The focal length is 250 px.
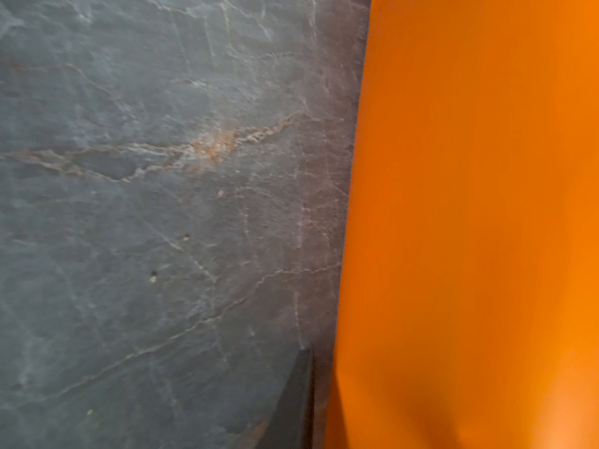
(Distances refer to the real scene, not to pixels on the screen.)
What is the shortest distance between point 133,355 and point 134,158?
60 mm

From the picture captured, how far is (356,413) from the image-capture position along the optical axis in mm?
73

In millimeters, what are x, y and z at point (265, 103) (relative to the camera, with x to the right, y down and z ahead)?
(-12, -44, 100)

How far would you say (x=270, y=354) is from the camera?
0.318 feet

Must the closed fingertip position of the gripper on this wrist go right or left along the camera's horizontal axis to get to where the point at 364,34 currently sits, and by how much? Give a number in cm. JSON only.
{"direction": "right", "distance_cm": 2.1}

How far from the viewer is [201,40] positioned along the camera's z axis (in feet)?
0.313

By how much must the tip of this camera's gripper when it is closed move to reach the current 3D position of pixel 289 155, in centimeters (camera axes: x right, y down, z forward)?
(-1.2, -7.6, 0.7)

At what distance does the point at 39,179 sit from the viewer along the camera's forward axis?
84mm

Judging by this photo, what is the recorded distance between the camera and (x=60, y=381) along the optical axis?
0.272 feet

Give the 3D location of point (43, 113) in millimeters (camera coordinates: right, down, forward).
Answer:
(-77, -31, 84)

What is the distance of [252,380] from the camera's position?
9.5cm

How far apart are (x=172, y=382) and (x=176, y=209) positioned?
0.054 metres

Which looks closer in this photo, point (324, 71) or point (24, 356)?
point (24, 356)

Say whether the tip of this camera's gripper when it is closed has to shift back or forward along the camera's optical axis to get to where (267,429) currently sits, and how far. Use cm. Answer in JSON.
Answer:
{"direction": "back", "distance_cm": 3.0}

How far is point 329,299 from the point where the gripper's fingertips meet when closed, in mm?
23

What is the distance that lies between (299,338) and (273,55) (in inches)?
4.14

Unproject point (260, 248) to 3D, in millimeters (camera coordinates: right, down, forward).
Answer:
(-14, 8, 98)

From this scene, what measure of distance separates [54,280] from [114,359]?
0.093 feet

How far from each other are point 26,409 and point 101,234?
0.049m

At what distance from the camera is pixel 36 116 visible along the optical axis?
0.275 ft

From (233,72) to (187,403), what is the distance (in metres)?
0.111

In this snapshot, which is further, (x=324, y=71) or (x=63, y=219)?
(x=324, y=71)

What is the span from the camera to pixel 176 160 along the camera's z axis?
0.303ft

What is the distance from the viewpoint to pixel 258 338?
9.6 centimetres
